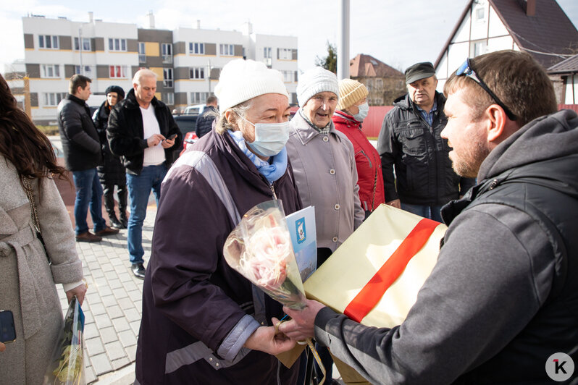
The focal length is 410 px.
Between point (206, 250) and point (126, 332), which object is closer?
point (206, 250)

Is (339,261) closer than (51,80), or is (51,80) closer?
(339,261)

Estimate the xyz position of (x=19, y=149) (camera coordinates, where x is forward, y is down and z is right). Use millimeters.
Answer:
(1904, -199, -1240)

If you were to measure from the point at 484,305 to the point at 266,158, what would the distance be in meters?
1.29

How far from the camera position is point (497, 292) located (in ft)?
3.51

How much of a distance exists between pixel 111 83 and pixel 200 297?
197 feet

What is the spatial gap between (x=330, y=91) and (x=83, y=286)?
211 centimetres

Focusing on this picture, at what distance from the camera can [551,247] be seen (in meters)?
1.06

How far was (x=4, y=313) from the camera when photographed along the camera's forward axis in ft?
5.84

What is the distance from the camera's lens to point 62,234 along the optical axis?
2.11 metres

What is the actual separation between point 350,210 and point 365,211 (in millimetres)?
868

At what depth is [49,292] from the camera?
200 centimetres

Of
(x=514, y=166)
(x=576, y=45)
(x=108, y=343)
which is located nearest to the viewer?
(x=514, y=166)

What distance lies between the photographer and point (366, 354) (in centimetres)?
132

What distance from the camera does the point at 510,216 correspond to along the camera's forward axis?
1.09 meters

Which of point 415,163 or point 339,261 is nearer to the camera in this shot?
point 339,261

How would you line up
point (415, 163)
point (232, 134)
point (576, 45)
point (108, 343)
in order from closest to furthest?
point (232, 134), point (108, 343), point (415, 163), point (576, 45)

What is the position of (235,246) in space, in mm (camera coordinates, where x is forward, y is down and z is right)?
(1479, 193, -193)

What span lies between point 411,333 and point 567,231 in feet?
1.62

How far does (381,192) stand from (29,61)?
60.2 metres

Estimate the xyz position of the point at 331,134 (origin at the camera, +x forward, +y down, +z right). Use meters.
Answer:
(3.10, -0.43, 0.32)

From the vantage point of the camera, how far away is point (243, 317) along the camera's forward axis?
161 cm

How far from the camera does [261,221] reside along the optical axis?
147cm
